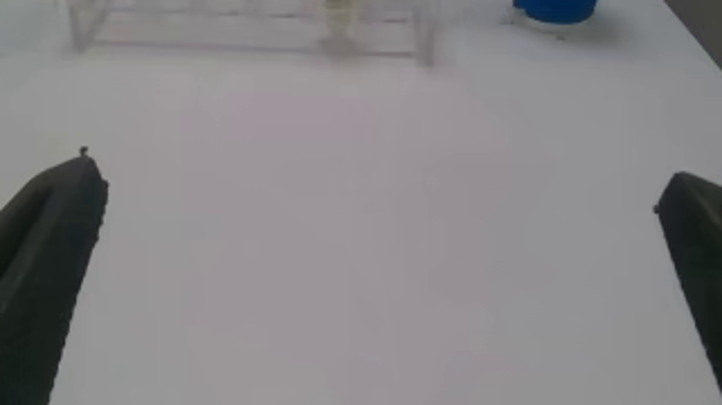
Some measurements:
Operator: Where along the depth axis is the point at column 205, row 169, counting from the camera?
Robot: 38.2 centimetres
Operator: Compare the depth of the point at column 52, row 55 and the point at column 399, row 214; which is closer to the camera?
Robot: The point at column 399, row 214
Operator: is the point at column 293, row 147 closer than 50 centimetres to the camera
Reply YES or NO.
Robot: YES
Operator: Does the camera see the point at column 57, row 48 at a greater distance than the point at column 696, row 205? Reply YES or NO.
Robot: YES
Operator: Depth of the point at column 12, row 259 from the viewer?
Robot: 9.3 centimetres
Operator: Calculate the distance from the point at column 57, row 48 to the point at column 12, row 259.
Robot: 42.8 centimetres
